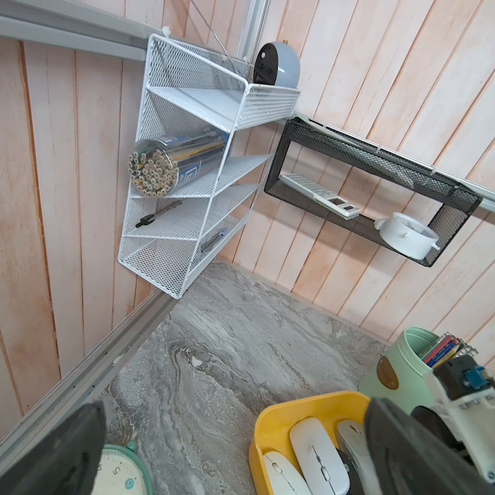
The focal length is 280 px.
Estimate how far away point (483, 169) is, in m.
0.52
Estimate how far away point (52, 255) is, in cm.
34.5
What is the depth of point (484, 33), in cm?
44.8
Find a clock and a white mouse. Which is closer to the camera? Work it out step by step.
Clock: at (123, 475), depth ≈ 32.8 cm
White mouse: at (321, 463), depth ≈ 37.9 cm
Comparison: 32.8 < 37.9
Closer: clock
